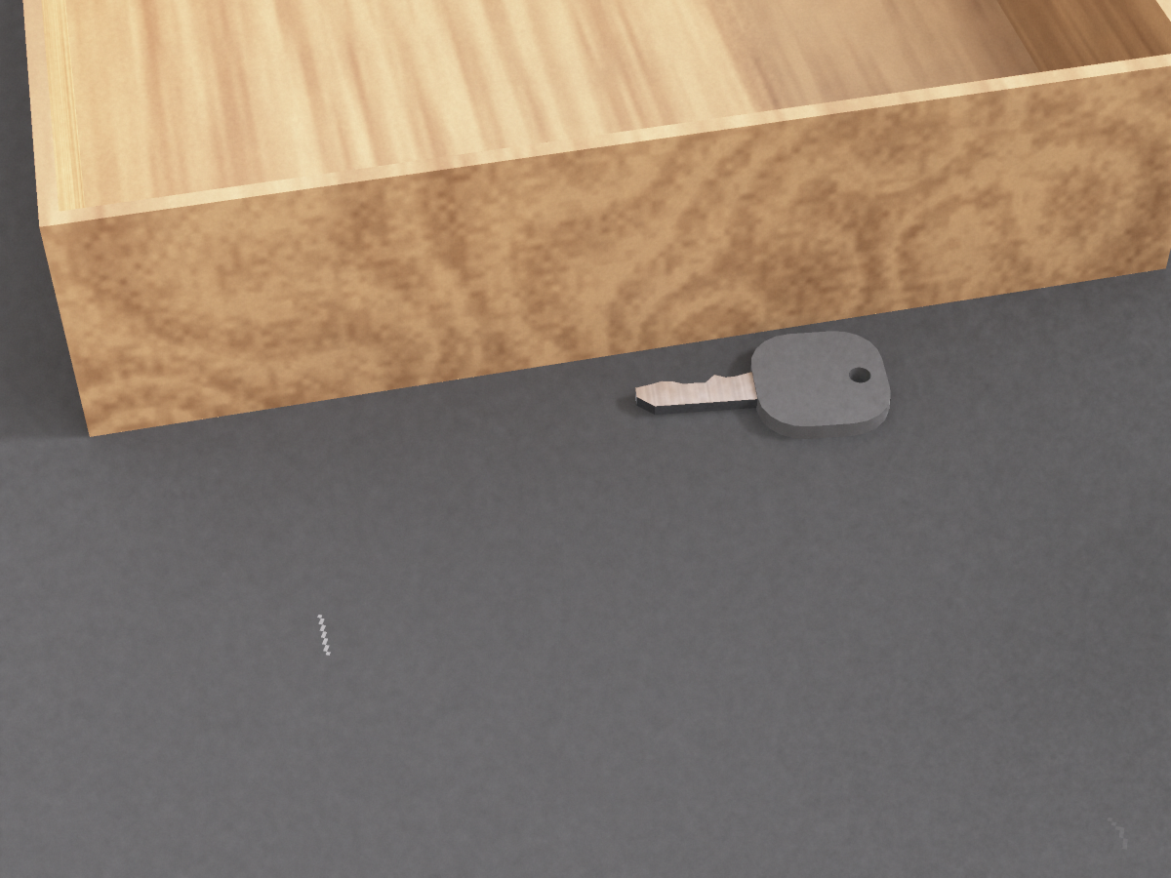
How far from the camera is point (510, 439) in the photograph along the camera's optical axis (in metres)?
0.40

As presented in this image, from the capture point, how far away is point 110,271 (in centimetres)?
37.2

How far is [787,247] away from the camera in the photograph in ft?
1.32

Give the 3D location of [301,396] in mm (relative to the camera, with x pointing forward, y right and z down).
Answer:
(402, -51, -8)

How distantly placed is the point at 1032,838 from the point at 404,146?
195 mm

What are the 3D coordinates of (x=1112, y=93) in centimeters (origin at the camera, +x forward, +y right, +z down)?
(39.2, 9.3, -6.1)

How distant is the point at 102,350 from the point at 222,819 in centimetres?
9.0

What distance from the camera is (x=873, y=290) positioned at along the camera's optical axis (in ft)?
1.36

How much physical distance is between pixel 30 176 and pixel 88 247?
0.294ft

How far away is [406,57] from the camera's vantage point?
0.47 metres

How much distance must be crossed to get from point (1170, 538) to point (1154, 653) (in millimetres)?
26

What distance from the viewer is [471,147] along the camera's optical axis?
0.45 meters

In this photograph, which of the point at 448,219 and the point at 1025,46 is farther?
the point at 1025,46

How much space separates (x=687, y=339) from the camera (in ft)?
1.35

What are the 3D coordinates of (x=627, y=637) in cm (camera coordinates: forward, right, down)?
(36.4, 0.7, 3.3)

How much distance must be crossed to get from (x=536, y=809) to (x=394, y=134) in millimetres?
166

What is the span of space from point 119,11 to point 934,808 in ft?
0.85

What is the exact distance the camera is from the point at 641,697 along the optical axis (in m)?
0.36

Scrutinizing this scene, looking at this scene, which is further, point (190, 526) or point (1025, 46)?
point (1025, 46)

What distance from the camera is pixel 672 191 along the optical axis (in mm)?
386
